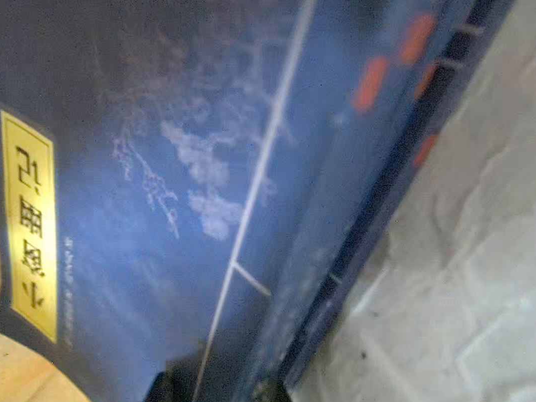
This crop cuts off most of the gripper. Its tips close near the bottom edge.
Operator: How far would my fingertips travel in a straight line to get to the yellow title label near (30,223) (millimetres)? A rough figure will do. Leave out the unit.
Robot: 88
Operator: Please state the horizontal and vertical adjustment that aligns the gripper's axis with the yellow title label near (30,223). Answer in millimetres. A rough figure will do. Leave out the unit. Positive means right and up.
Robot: [-71, 27]
